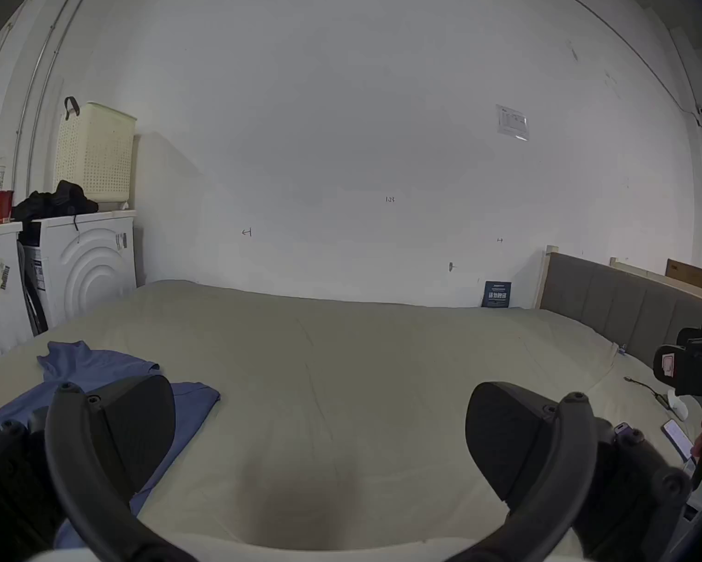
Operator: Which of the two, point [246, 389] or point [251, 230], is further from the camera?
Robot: point [251, 230]
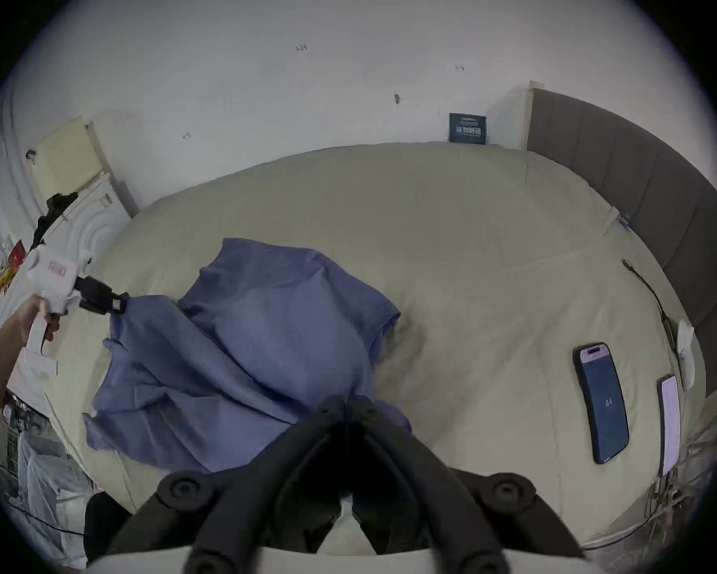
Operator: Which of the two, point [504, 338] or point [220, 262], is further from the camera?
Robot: point [220, 262]
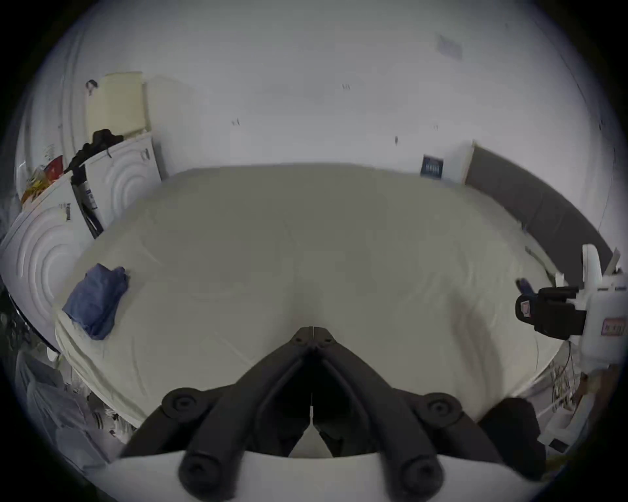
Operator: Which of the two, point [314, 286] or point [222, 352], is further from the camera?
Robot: point [314, 286]
